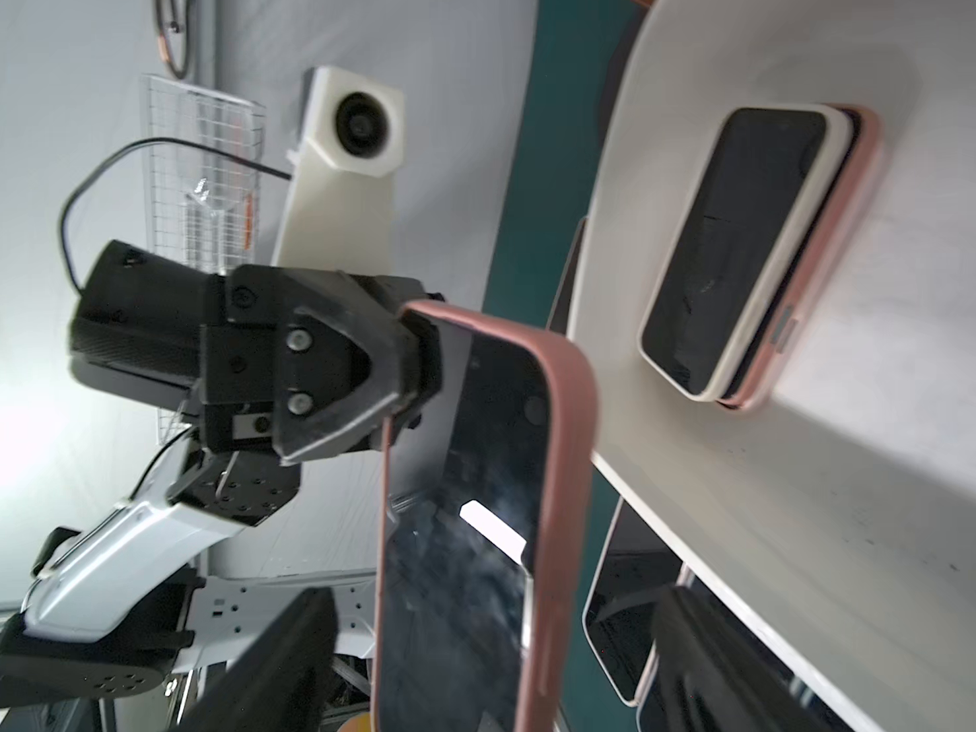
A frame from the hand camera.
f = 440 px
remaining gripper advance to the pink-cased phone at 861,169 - 15.8 cm.
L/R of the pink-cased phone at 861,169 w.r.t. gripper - Right.
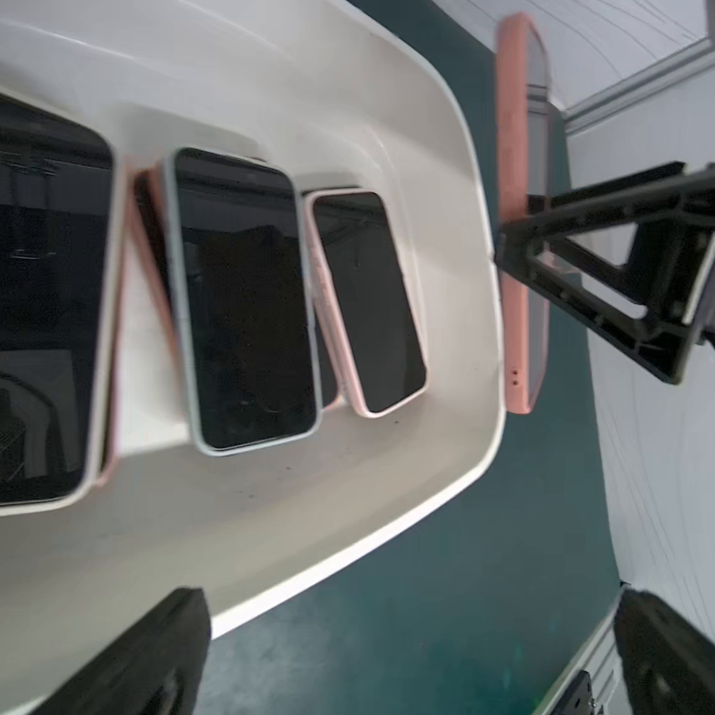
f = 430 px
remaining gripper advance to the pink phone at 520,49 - 11.7 cm.
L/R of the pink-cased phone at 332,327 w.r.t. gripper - Left.
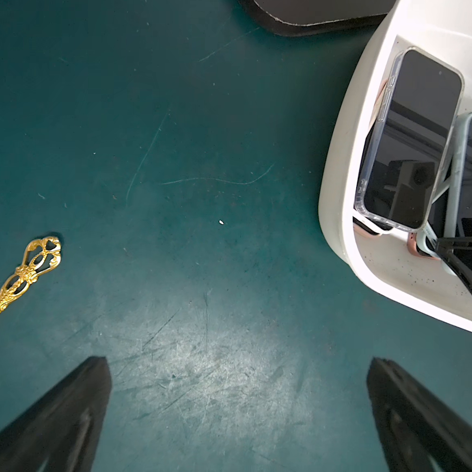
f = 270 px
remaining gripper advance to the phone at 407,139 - 20.1 cm.
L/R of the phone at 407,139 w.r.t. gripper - Right.
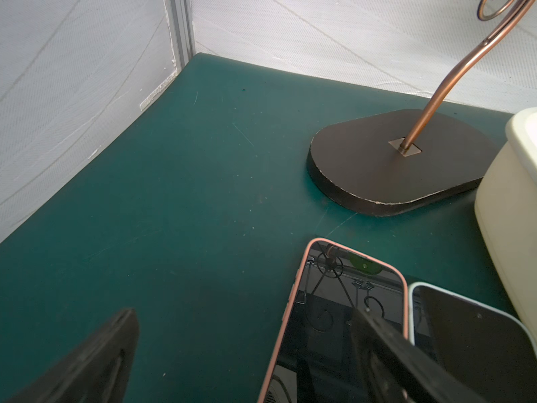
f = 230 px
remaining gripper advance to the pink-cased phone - 8.9 cm.
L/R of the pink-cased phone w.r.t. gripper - Right.
